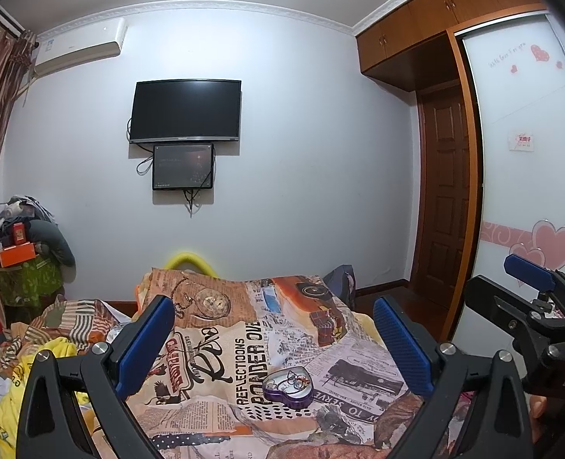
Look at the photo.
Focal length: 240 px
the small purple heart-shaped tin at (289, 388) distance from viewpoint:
39 cm
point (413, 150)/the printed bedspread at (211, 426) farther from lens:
point (413, 150)
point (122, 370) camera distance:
6 cm
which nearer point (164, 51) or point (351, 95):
point (164, 51)
